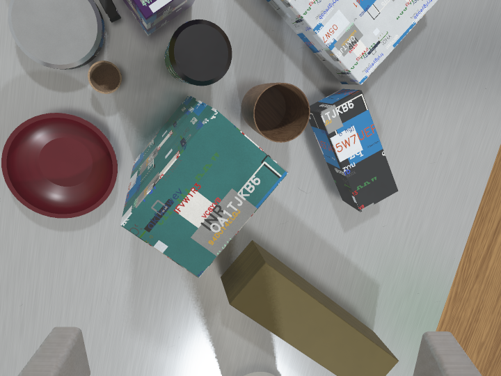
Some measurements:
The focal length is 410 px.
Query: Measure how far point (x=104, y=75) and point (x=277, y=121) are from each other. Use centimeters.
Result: 20
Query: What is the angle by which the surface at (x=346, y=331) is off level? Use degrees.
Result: 0
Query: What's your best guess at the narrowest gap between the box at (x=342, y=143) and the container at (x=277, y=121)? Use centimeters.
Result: 2
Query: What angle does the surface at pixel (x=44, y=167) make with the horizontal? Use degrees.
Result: 0
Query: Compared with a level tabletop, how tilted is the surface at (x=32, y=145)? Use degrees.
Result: 27
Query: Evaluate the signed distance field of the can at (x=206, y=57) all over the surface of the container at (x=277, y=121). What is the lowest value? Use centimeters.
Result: 5
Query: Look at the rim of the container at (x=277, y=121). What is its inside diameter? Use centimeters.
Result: 6
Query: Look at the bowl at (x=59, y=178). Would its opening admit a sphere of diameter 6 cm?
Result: yes
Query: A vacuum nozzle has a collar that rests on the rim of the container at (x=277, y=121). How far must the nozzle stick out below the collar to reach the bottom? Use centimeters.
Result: 7
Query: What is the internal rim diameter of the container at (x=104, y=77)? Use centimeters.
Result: 3
